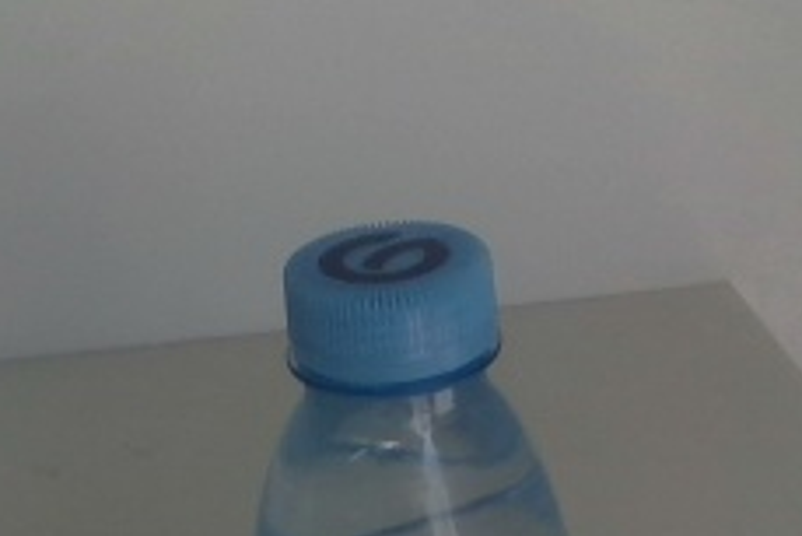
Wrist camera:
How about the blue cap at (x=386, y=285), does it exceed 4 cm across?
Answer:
nope
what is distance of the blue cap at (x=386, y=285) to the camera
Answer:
22.6 cm
